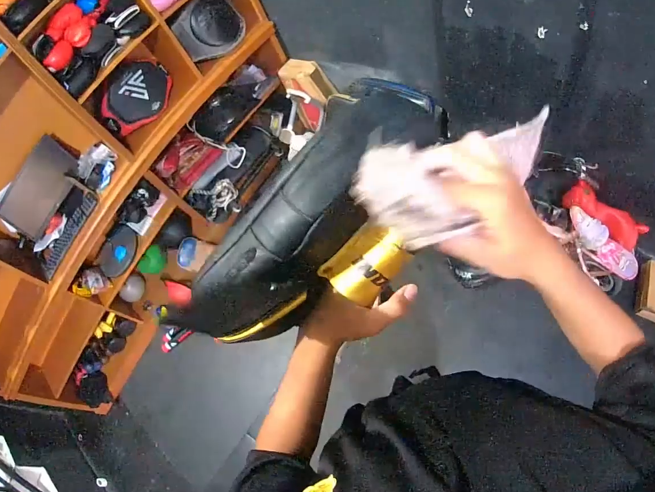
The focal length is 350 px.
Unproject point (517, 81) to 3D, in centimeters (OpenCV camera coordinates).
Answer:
(67.0, -56.7, 100.4)

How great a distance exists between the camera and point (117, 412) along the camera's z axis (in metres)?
1.69

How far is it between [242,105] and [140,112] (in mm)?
672

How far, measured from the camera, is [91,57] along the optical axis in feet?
3.22

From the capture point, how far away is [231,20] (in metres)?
1.43

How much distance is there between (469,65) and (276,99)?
3.954 ft

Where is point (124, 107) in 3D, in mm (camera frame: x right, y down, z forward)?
(-903, -606, 1289)

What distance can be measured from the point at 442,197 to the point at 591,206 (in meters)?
1.44

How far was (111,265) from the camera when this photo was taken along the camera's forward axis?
1.62 m

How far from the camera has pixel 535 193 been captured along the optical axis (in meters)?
1.34

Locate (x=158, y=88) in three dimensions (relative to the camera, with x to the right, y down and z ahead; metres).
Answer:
(-0.770, -0.713, 1.357)

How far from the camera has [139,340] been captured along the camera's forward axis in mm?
1803

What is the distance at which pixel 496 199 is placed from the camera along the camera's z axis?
0.27 meters

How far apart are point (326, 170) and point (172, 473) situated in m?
2.23

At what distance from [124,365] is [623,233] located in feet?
8.79

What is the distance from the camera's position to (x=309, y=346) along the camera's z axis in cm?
40.0

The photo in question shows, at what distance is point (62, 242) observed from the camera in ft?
4.06

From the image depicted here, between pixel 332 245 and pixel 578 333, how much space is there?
0.29 m
